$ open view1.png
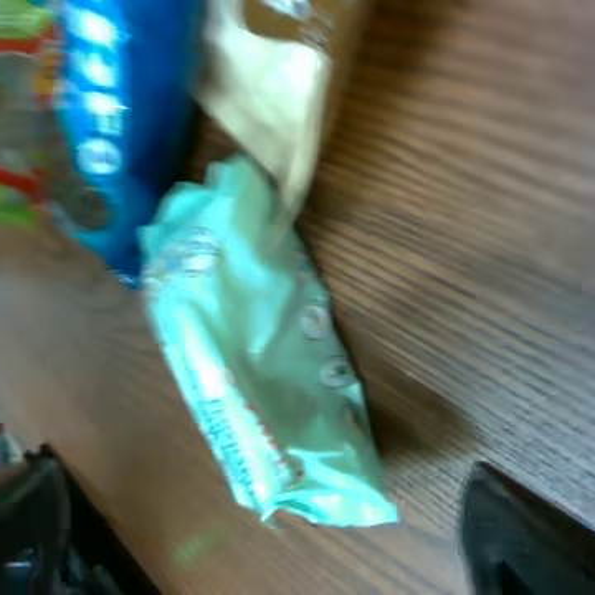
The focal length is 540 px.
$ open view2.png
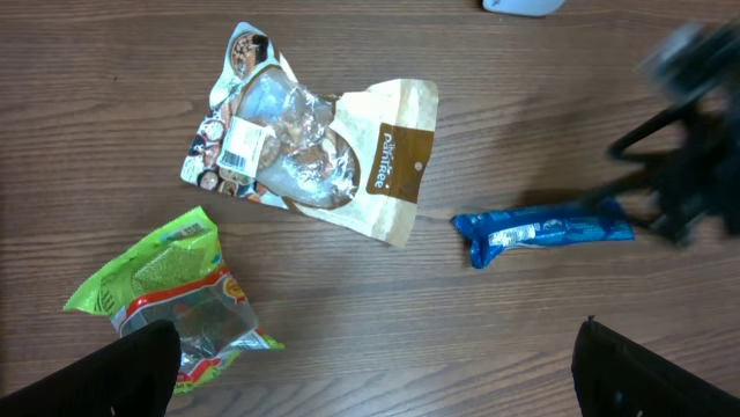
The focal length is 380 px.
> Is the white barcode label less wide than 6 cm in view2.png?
Yes
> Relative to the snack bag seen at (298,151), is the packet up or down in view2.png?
down
